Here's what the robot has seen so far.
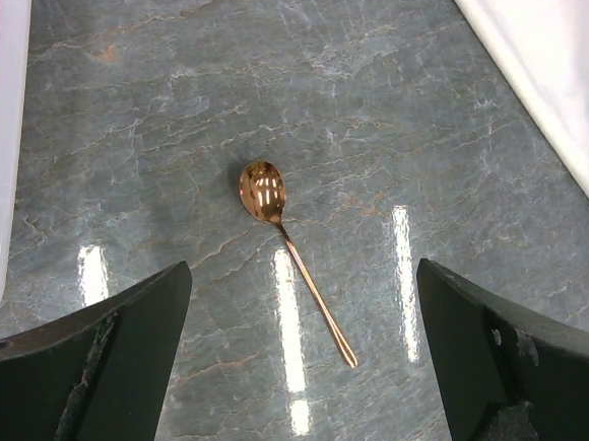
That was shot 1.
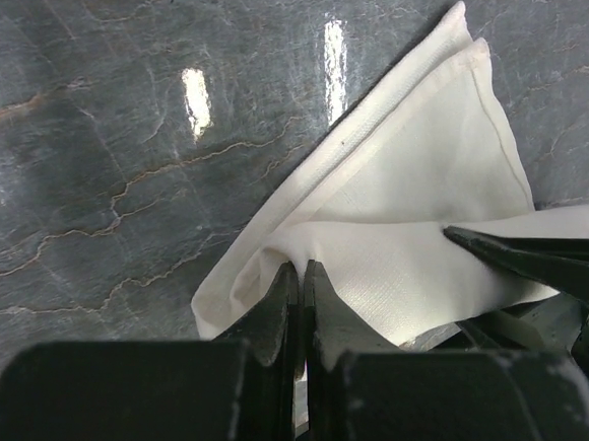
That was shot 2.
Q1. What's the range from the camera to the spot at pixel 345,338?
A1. Close to 7.8 cm.

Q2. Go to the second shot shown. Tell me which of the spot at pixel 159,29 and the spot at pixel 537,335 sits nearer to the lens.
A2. I'd say the spot at pixel 159,29.

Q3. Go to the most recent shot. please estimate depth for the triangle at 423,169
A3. The depth is 19.4 cm.

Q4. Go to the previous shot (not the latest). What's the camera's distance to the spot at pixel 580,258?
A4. Maybe 47.8 cm.

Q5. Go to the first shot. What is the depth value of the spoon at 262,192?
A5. Roughly 31.7 cm.

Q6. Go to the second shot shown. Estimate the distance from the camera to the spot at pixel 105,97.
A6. Around 11.7 cm.

